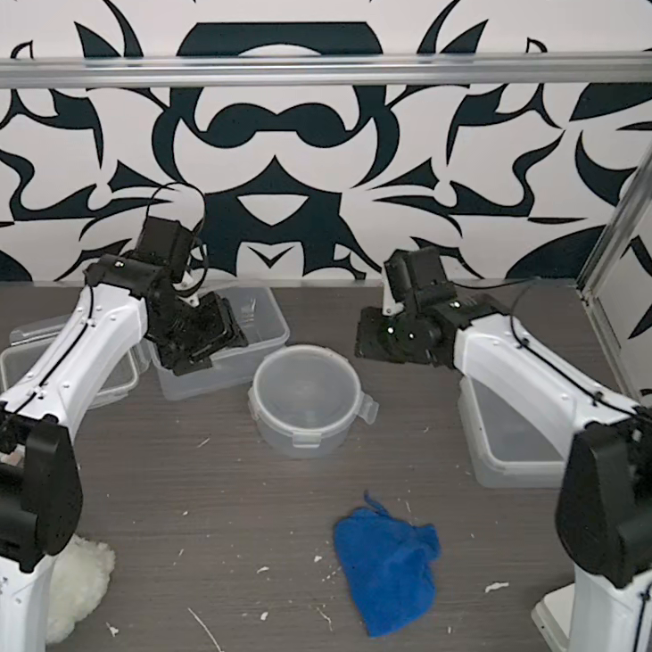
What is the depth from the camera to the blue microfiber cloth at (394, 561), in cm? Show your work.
Edges: (374, 502), (413, 620)
Real size ≈ 16.3 cm
Size in pixels = √((413 − 374)² + (620 − 502)²) = 124 px
Focal length ≈ 680 px
Depth = focal length × real size / size in pixels = 680 × 16.3 / 124 = 89.4 cm
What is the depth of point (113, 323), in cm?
64.0
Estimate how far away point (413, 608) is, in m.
0.837
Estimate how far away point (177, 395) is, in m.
1.070
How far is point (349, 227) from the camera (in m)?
1.186
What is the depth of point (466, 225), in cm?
118.4
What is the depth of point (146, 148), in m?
1.060
